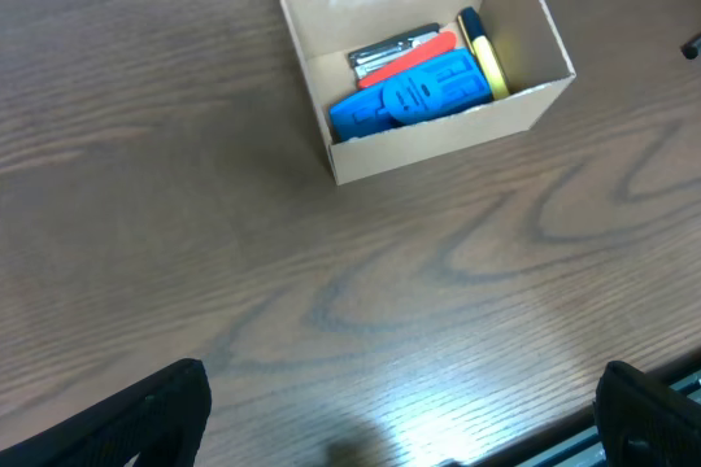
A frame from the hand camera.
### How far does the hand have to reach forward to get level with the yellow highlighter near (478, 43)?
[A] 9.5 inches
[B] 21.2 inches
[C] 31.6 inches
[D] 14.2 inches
[D]

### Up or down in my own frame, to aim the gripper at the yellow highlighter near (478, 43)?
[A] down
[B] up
[B]

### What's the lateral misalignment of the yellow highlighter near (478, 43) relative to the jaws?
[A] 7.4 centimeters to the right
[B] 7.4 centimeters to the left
[A]

